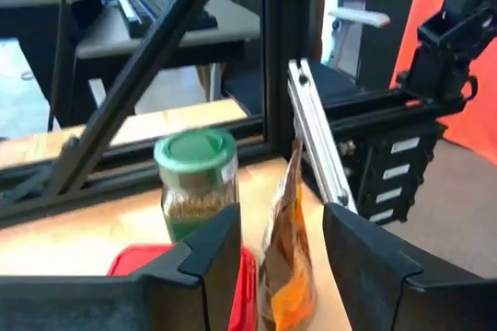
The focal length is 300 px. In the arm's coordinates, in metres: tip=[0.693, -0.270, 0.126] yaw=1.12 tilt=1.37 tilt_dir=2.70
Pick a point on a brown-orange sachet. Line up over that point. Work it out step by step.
Brown-orange sachet: pixel (283, 241)
Where the gripper would land: (283, 306)
Offset right in the image: about 0.001 m
Offset up in the image: about 0.012 m
Image right, in the arm's axes = (cos(yaw), sin(yaw)) = (cos(1.12), sin(1.12)) = (0.436, 0.900)
Image up, in the arm's axes = (-sin(yaw), cos(yaw)) = (-0.900, 0.436)
Move = offset right * image right + offset up * image up = 0.001 * (0.436, 0.900) + 0.012 * (-0.900, 0.436) = (-0.010, 0.006) m
Target = tip + move = (0.693, -0.270) + (-0.010, 0.006) = (0.683, -0.264) m
Distance to move = sqrt((-0.010)^2 + 0.006^2) = 0.012 m
Lined up before the move (within 0.02 m)? 0.012 < 0.02, so yes
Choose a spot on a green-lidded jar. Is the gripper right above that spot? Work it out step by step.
Green-lidded jar: pixel (199, 179)
Where the gripper would land: (283, 306)
Offset right in the image: about -0.040 m
Offset up in the image: about 0.043 m
Image right, in the arm's axes = (cos(yaw), sin(yaw)) = (cos(1.12), sin(1.12)) = (0.436, 0.900)
Image up, in the arm's axes = (-sin(yaw), cos(yaw)) = (-0.900, 0.436)
Move = offset right * image right + offset up * image up = -0.040 * (0.436, 0.900) + 0.043 * (-0.900, 0.436) = (-0.056, -0.017) m
Target = tip + move = (0.693, -0.270) + (-0.056, -0.017) = (0.637, -0.287) m
Distance to move = sqrt((-0.056)^2 + (-0.017)^2) = 0.059 m
Lined up (within 0.02 m)? 0.059 >= 0.02, so no
